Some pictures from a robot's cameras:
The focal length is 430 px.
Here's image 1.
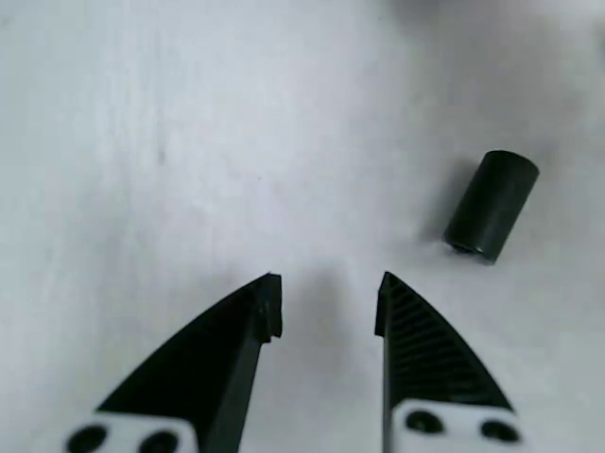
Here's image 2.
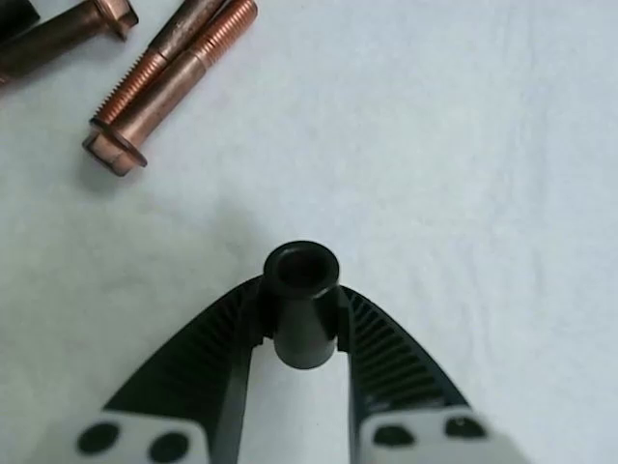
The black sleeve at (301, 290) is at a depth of 0.107m.
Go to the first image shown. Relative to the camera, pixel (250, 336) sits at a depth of 0.107m.
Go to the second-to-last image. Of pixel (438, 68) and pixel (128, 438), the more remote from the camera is pixel (438, 68).
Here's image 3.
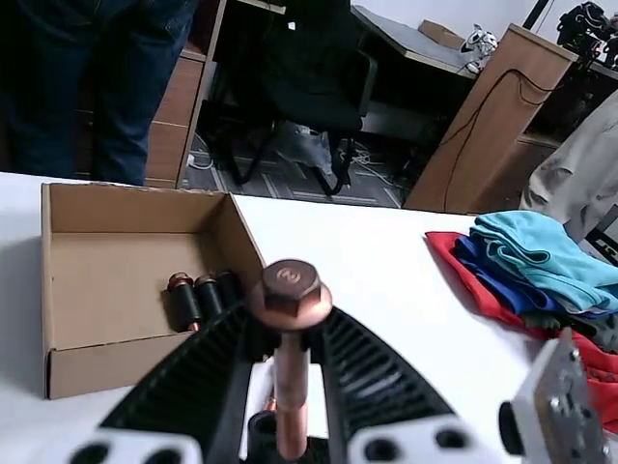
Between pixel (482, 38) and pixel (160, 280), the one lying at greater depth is pixel (482, 38).
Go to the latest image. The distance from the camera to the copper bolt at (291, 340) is 0.116m.
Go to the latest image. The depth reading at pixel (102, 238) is 0.375m.
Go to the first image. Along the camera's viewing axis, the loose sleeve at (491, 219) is 0.133m out.
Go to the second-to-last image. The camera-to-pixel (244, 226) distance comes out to 0.146m.
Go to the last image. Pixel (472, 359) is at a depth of 0.425m.
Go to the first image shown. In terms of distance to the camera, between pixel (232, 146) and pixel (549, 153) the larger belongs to pixel (232, 146).
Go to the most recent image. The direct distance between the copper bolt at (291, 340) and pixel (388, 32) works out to 2.077m.
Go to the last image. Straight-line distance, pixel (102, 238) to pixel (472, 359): 0.360m.
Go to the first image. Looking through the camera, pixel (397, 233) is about 0.153m away.
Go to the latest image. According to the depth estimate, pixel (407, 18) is 2.275m from the camera.
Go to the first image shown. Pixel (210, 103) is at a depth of 0.187m.
